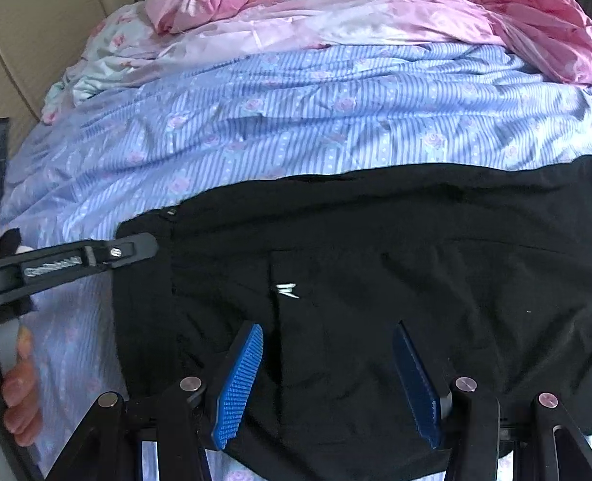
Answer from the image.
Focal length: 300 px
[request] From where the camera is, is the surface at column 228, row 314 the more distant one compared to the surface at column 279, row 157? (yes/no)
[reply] No.
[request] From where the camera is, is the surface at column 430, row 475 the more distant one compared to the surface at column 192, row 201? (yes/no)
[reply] No.
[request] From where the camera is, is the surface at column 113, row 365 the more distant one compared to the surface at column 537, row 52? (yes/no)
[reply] No.
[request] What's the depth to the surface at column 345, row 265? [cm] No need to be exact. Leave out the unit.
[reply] 21
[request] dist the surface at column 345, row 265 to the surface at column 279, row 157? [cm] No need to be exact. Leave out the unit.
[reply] 13
